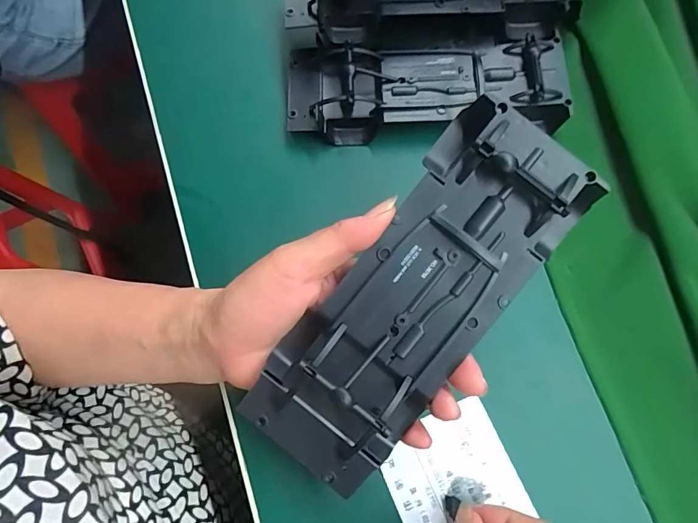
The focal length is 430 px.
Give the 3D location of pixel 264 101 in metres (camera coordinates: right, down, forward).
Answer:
(-0.113, -0.214, 0.577)

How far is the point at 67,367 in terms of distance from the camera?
26.3cm

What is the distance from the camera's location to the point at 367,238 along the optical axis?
0.656 feet

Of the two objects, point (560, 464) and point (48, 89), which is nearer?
point (560, 464)

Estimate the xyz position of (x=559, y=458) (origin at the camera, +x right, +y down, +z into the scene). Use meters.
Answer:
(0.119, 0.112, 0.245)

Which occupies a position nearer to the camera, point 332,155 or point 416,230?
point 416,230

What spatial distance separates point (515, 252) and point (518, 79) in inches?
6.43

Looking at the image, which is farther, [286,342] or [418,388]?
[286,342]

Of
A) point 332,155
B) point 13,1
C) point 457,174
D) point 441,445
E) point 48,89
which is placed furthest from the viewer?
point 48,89

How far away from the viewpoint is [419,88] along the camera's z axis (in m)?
0.305

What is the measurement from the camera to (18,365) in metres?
0.261

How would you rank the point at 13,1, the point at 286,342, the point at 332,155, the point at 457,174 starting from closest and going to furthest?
1. the point at 457,174
2. the point at 286,342
3. the point at 332,155
4. the point at 13,1

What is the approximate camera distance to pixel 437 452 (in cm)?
25.2

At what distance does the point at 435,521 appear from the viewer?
0.240 metres

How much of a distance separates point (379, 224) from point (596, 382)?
6.79 inches

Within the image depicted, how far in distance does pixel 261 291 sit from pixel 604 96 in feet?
0.914

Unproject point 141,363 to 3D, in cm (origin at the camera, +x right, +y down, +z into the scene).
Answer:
(-12.0, 5.9, 25.0)

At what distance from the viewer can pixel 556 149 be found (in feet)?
0.653

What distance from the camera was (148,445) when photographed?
334 millimetres

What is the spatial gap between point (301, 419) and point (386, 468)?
0.071 meters

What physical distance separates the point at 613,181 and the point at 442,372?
19.6 centimetres

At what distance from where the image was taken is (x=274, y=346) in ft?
0.735

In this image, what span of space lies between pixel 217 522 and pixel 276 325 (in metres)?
0.206
